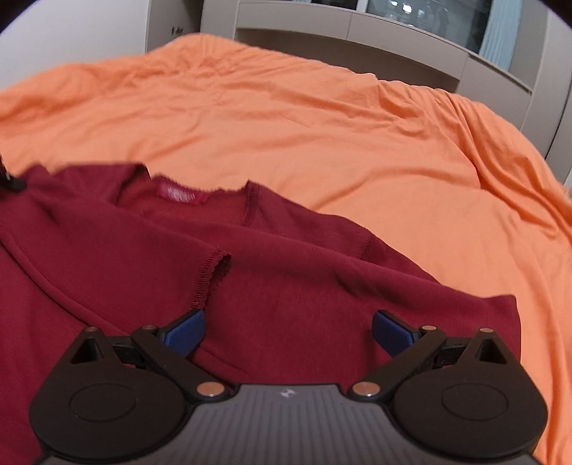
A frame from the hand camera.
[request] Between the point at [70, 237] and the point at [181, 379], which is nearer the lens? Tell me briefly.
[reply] Pretty sure it's the point at [181, 379].
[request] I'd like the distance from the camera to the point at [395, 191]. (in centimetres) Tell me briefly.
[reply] Around 32.6cm.
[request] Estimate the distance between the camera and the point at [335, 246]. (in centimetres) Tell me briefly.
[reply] About 20.0cm.
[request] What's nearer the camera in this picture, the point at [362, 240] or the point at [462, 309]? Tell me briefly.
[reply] The point at [462, 309] is nearer the lens.
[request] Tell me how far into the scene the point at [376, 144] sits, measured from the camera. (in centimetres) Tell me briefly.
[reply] The depth is 43.9cm.
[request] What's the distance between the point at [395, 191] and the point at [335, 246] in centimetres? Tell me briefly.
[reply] About 18.0cm, straight-line.
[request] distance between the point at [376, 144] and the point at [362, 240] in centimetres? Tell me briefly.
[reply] Best guess: 31.0cm.
